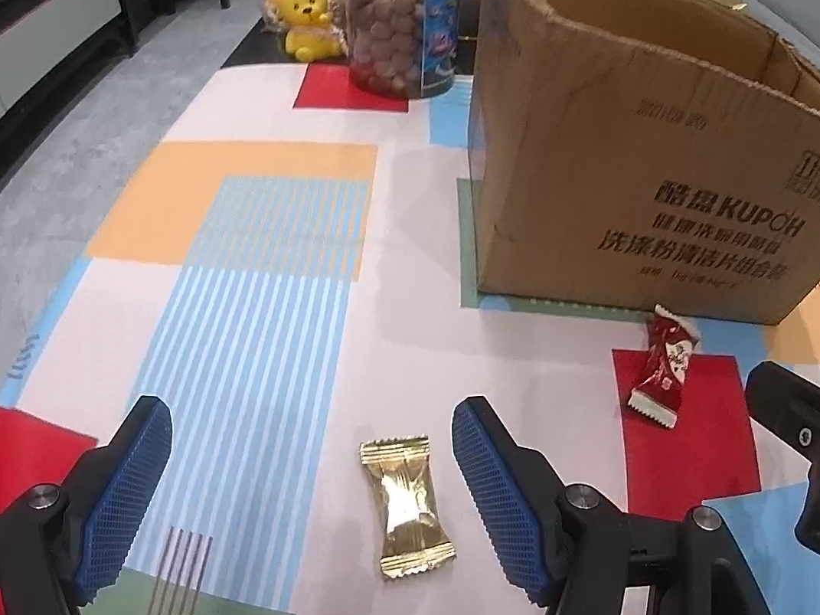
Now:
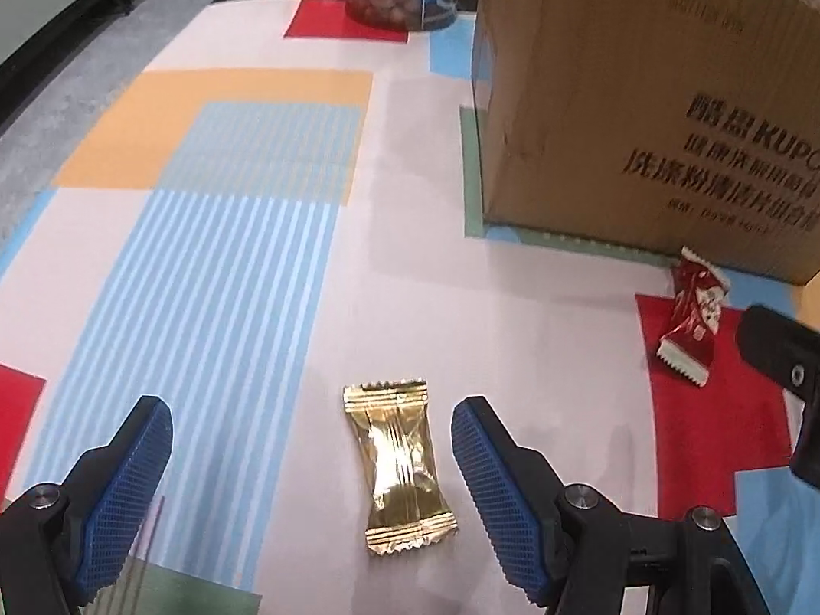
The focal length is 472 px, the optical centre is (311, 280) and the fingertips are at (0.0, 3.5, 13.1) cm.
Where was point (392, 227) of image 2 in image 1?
[397, 299]
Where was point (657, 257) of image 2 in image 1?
[633, 314]
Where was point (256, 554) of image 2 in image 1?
[291, 580]
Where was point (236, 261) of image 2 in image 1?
[263, 334]
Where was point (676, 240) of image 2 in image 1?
[650, 298]
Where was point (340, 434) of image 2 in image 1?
[358, 481]
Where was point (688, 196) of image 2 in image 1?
[659, 263]
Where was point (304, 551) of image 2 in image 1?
[330, 576]
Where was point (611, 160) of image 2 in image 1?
[588, 239]
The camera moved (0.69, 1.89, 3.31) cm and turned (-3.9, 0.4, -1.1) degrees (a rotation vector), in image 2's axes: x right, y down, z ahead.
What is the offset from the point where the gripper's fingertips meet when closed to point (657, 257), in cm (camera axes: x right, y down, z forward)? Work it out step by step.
In image 1: (633, 314)
Lens distortion: too large to triangulate
Depth by eye ≈ 19.4 cm
Right of the camera ≈ 17.7 cm
Down from the camera ≈ -1.2 cm
Offset = (right, down, depth) − fingertips = (17.7, -1.2, 19.4) − (0.0, 3.5, 13.1) = (17.7, -4.7, 6.3) cm
Is that point where the fingertips would close? no
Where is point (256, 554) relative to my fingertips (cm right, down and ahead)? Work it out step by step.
In image 1: (291, 580)
Lens distortion: too large to triangulate
Depth by eye ≈ 13.8 cm
Right of the camera ≈ -1.9 cm
Down from the camera ≈ 9.1 cm
Offset = (right, down, depth) − fingertips = (-1.9, 9.1, 13.8) − (0.0, 3.5, 13.1) = (-1.9, 5.6, 0.7) cm
Is that point where the fingertips would close? no
